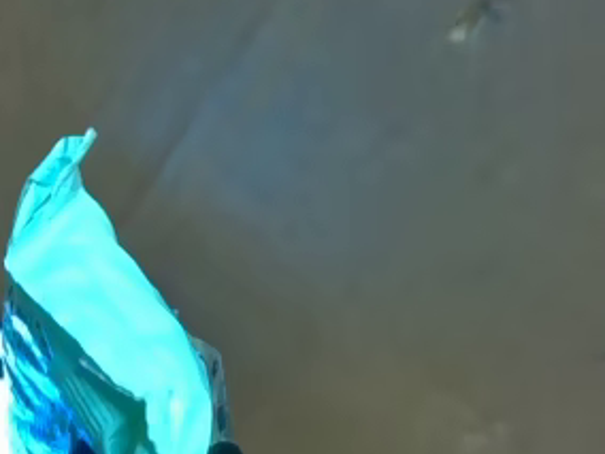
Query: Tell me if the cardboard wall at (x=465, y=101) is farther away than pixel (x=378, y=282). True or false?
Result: false
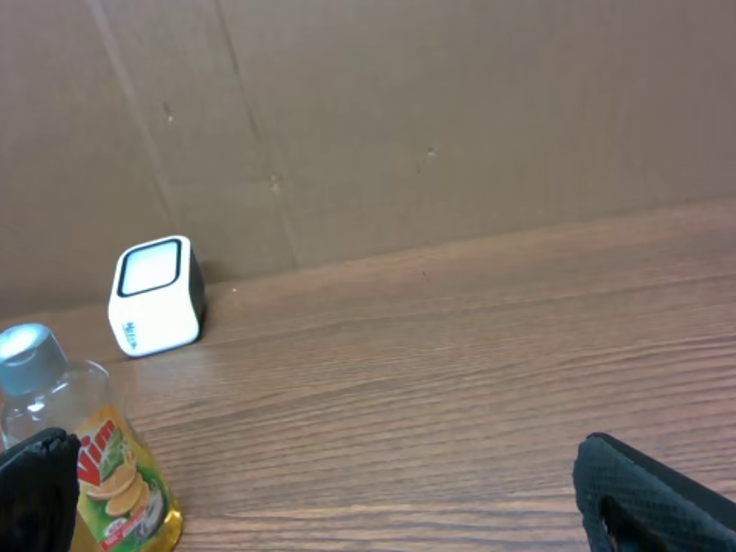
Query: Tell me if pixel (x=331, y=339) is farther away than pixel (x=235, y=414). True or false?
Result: true
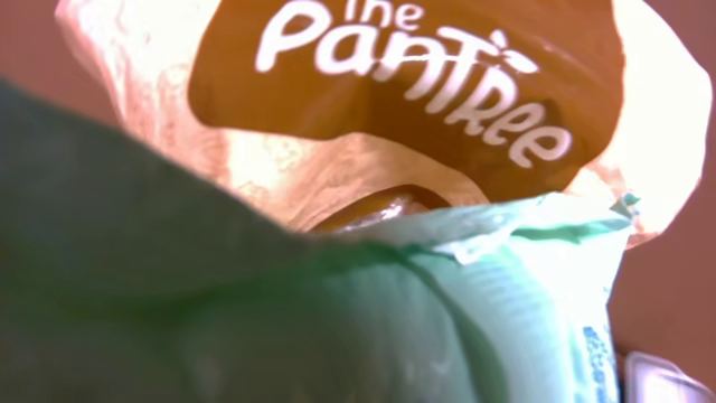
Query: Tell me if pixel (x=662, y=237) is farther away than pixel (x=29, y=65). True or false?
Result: true
